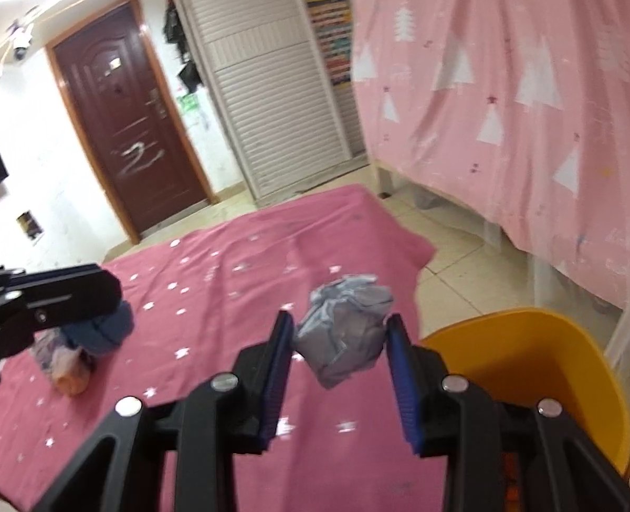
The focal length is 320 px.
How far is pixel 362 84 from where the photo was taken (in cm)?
150.5

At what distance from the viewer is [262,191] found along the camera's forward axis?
7.385 feet

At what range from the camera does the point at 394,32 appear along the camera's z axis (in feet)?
3.713

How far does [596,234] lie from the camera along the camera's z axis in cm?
62.6

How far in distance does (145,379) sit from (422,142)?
4.419 feet

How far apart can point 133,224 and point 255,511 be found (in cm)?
300.5

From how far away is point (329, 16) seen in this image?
1807 millimetres

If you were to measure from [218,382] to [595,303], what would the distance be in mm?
1196

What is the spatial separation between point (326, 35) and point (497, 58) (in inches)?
59.70

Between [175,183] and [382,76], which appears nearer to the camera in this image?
[382,76]

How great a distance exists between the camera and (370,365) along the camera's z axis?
0.109 metres

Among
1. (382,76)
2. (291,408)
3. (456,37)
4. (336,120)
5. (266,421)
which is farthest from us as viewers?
(336,120)

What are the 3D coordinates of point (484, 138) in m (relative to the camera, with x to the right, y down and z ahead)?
(0.586, -0.408, 0.960)

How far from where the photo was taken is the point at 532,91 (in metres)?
0.708

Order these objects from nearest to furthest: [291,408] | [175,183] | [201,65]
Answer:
[291,408] < [201,65] < [175,183]

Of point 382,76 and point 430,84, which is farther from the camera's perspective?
point 382,76

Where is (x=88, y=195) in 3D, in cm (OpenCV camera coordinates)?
(-201.6, -51.0, 231.6)

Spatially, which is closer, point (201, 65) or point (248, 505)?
point (248, 505)

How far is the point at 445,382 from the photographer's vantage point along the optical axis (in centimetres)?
7.6

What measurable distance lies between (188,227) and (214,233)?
232.5 centimetres

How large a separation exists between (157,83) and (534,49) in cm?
259.3

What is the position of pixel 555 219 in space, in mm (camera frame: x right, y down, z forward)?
(695, -102, 746)

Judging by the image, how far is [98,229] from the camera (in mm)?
2485
